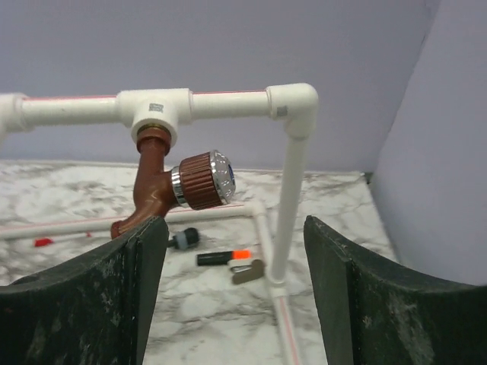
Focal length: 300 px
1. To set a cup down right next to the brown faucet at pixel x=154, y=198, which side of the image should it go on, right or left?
left
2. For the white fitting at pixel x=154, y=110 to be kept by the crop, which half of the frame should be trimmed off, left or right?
right
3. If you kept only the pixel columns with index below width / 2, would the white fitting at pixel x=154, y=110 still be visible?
yes
